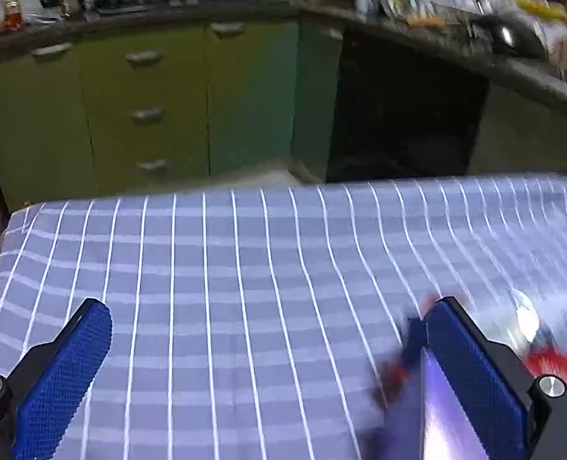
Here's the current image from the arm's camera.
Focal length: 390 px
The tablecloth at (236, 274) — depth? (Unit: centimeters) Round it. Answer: The camera is 29 centimeters from the tablecloth at (236, 274).
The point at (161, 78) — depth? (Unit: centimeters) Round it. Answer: The camera is 125 centimeters from the point at (161, 78).
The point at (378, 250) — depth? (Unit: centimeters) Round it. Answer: The camera is 32 centimeters from the point at (378, 250).
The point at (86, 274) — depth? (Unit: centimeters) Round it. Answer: The camera is 27 centimeters from the point at (86, 274).
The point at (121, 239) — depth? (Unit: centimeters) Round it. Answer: The camera is 29 centimeters from the point at (121, 239).
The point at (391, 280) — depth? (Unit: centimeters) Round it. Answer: The camera is 30 centimeters from the point at (391, 280).
